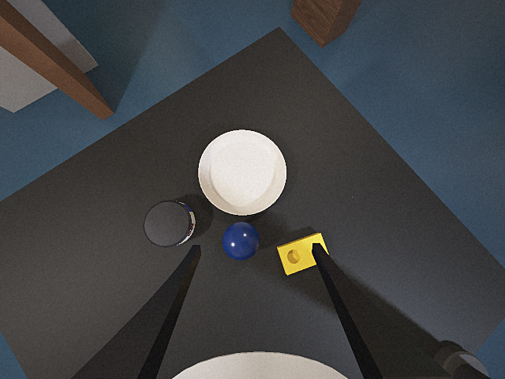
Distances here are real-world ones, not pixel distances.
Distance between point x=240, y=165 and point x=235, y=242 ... 16.0 cm
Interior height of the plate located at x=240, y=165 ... 1.8 cm
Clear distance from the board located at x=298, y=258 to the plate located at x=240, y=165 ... 7.7 cm
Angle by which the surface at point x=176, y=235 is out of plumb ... 90°
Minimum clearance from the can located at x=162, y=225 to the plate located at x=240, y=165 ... 4.0 cm
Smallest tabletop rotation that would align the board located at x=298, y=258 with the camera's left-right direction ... 18°
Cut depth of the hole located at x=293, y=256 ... 1.1 cm
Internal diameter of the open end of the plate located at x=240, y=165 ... 17.2 cm
